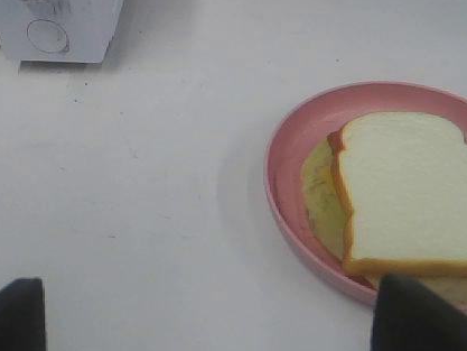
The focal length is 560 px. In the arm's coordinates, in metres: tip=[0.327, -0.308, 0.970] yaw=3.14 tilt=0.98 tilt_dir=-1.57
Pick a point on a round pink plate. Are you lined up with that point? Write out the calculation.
Round pink plate: pixel (287, 165)
Where the gripper would land if it went straight down: below the picture
Gap right in the picture ~ 0.068 m
Gap up in the picture ~ 0.215 m
Picture right, in the arm's axes = (cos(yaw), sin(yaw)) = (cos(3.14), sin(3.14)) = (-1.000, 0.002)
Picture up, in the arm's axes = (-sin(yaw), cos(yaw)) = (-0.002, -1.000)
Move = gap right * picture right + gap up * picture up = 0.068 * (-1.000, 0.002) + 0.215 * (-0.002, -1.000) = (-0.068, -0.215) m
New position = tip + move = (0.327, -0.308) + (-0.068, -0.215) = (0.259, -0.523) m
Length of the move = sqrt((-0.068)**2 + (-0.215)**2) = 0.225 m
Lined up (within 0.02 m)? 0.225 >= 0.02, so no
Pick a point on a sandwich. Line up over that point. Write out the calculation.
Sandwich: pixel (417, 192)
Where the gripper would land if it went straight down: below the picture
Gap right in the picture ~ 0.144 m
Gap up in the picture ~ 0.159 m
Picture right, in the arm's axes = (cos(yaw), sin(yaw)) = (cos(3.14), sin(3.14)) = (-1.000, 0.002)
Picture up, in the arm's axes = (-sin(yaw), cos(yaw)) = (-0.002, -1.000)
Move = gap right * picture right + gap up * picture up = 0.144 * (-1.000, 0.002) + 0.159 * (-0.002, -1.000) = (-0.144, -0.159) m
New position = tip + move = (0.327, -0.308) + (-0.144, -0.159) = (0.183, -0.467) m
Length of the move = sqrt((-0.144)**2 + (-0.159)**2) = 0.215 m
Lined up already (within 0.02 m)? 0.215 >= 0.02, so no
